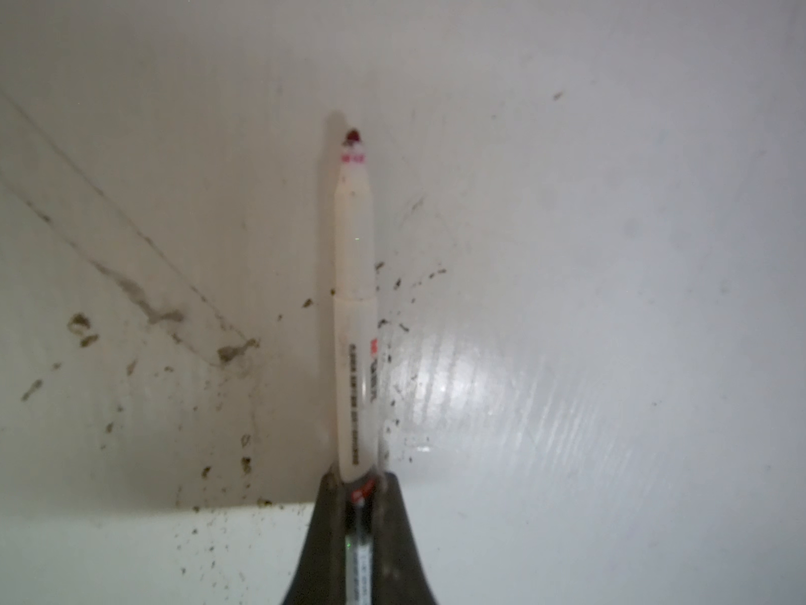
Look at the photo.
the white pen at (x=355, y=293) length estimate:
9 centimetres.
the white pen at (x=355, y=293) aperture needed:
1 centimetre.
camera depth of the white pen at (x=355, y=293):
8 centimetres.
